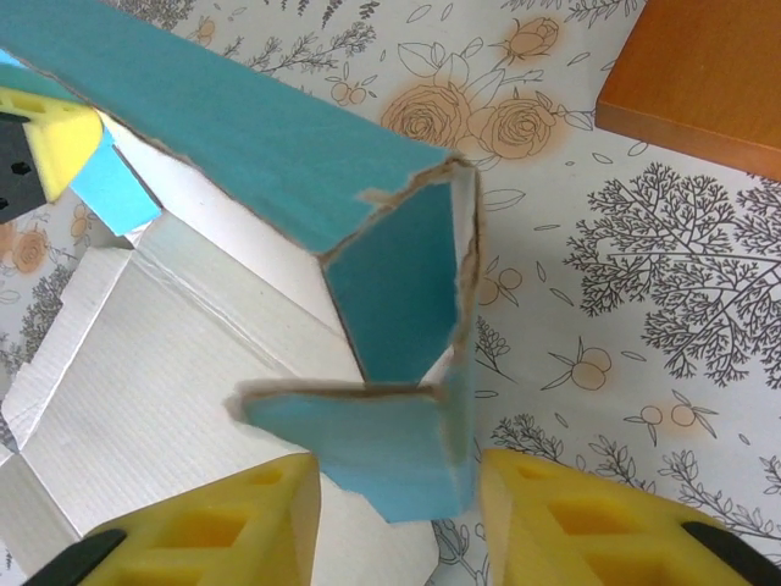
How far am I from the paper box at (150,342), measured at the fingertips? Approximately 0.192 m.
how much further forward from fingertips to the brown-orange block at (692,86) 0.095 m from the fingertips.
With a tolerance of 0.05 m, is the gripper pointed at the brown-orange block at (692,86)? Nope.
